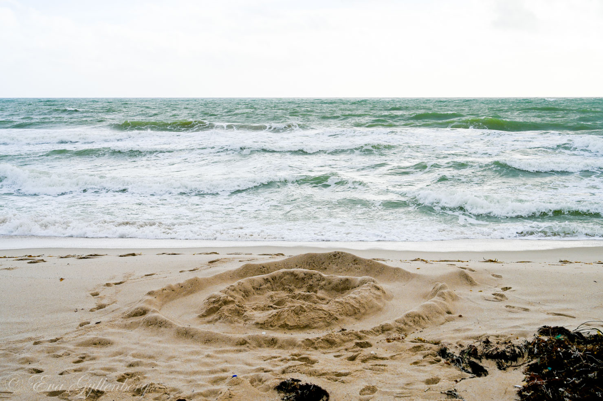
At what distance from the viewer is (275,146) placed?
15930 millimetres

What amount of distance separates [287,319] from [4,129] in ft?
93.1

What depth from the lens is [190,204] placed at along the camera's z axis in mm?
8555

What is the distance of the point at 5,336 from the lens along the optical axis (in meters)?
3.01

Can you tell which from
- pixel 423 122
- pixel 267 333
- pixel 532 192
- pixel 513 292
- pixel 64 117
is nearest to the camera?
pixel 267 333

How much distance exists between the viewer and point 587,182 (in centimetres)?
949

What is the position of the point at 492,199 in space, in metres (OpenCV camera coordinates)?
(4.47, -0.02, 7.97)

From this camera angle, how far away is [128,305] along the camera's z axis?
140 inches

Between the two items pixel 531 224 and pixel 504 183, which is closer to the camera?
pixel 531 224

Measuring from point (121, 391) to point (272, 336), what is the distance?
3.75 feet

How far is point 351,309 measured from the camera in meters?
3.27

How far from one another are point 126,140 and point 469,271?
764 inches

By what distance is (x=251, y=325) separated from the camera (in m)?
3.11

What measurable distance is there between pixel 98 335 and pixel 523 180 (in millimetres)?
11126

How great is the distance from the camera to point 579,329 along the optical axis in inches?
106

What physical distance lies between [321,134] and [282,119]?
23.2 feet

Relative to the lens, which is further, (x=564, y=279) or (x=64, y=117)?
(x=64, y=117)

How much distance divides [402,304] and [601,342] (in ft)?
5.15

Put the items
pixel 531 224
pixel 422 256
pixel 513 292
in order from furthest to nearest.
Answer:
1. pixel 531 224
2. pixel 422 256
3. pixel 513 292

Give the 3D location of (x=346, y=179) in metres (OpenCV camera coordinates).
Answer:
(1.39, -0.64, 10.48)

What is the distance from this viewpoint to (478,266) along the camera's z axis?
4.56m

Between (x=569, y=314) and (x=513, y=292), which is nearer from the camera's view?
(x=569, y=314)

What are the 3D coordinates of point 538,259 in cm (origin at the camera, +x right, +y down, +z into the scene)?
(358, 90, 514)
